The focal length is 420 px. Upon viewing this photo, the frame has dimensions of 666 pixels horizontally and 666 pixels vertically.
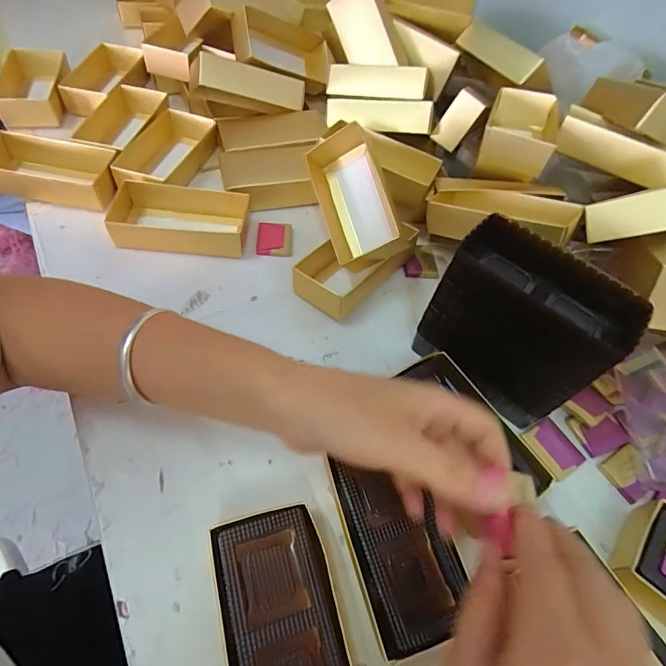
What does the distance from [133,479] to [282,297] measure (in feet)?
0.60

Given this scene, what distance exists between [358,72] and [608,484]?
0.47 meters

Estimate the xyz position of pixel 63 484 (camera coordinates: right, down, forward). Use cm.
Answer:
(-60.2, 33.8, 93.8)

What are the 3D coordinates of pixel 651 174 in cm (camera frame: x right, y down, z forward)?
(28.0, -13.9, 36.9)

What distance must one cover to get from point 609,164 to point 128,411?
1.484 feet

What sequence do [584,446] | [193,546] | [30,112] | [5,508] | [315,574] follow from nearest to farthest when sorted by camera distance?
[315,574]
[193,546]
[584,446]
[30,112]
[5,508]

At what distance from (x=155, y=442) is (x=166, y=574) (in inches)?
3.30

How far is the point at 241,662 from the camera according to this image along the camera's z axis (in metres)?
0.21

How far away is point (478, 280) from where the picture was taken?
0.889 ft

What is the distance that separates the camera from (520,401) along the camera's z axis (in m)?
0.30

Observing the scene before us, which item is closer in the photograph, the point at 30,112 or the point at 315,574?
the point at 315,574

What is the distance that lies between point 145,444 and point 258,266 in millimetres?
184

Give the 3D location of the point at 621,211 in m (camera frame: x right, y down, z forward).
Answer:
(0.223, -0.094, 0.325)

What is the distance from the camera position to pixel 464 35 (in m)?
0.48

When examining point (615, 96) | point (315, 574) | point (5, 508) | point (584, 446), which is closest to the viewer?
point (315, 574)

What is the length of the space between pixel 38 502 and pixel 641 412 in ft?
3.58

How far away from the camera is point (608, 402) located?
344 millimetres

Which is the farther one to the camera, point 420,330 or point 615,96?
point 615,96

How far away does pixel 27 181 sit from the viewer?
0.38m

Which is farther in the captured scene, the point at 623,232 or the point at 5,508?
the point at 5,508

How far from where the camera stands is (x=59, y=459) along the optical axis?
38.74 inches

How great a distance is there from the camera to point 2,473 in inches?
37.05

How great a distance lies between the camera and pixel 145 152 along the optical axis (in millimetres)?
474
